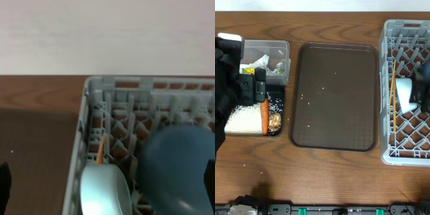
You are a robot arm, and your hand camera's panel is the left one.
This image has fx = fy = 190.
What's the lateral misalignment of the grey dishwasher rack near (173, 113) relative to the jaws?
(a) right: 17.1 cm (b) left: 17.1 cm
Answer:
a
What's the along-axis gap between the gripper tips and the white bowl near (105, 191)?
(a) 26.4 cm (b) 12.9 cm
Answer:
b
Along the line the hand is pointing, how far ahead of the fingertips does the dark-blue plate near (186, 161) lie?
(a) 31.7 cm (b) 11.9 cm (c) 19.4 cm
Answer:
c
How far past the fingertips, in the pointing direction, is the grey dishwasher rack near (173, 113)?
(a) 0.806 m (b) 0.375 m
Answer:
b
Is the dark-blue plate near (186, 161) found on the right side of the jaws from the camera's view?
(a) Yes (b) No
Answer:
a
